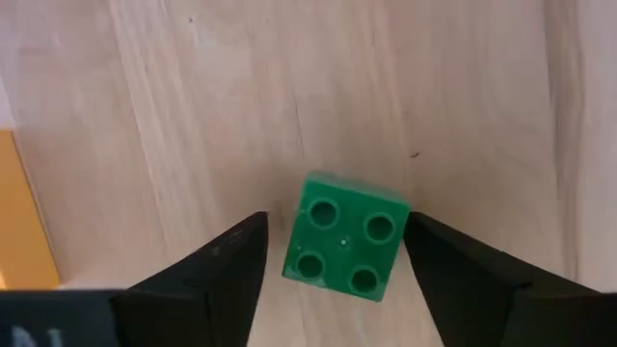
Is the gap between the fingertips and the long yellow block seen at (29,273) smaller than 0.2 m? Write 1 for yes and 0 for no. Answer: 1
In a straight line, how far is the green block seen at (352,213) from the fingertips (meters)? Roughly is fine. Leave out the unit. Answer: 0.01
